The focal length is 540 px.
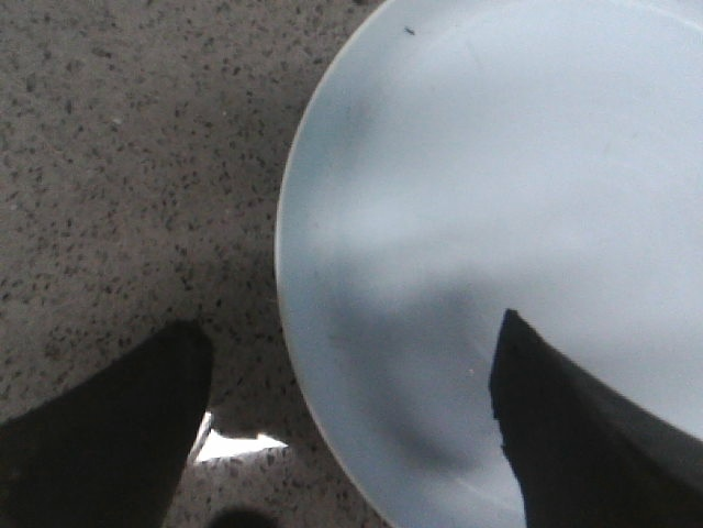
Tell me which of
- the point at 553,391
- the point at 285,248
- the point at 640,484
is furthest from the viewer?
the point at 285,248

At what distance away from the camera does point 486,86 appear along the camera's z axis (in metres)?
0.16

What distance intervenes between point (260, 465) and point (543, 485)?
0.09m

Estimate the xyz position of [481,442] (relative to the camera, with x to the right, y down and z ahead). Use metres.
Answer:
(0.036, 0.056, 0.151)

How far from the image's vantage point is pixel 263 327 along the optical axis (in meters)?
0.15

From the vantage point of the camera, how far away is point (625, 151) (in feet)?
0.53

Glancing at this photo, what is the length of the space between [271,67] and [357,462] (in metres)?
0.12

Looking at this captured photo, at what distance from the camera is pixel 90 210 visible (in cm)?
15.7

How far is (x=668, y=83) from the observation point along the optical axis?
0.537ft

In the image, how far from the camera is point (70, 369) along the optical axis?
0.15 metres

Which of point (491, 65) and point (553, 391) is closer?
point (553, 391)

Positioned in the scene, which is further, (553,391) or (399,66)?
(399,66)

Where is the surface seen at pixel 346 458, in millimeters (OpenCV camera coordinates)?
(-2, 57, 141)

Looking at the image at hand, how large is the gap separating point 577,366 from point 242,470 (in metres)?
0.10

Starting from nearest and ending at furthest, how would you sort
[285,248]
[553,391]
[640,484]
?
[640,484]
[553,391]
[285,248]

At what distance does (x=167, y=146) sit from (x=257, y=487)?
0.10 meters

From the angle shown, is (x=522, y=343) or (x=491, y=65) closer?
(x=522, y=343)

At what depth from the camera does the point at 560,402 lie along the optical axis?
3.52 inches

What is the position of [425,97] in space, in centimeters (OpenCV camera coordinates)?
(2.1, -4.2, 15.8)

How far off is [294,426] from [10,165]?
0.366 ft

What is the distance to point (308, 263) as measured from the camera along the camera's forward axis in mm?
149

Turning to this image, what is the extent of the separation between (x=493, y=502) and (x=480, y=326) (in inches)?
1.84

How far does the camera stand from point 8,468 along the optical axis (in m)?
0.06
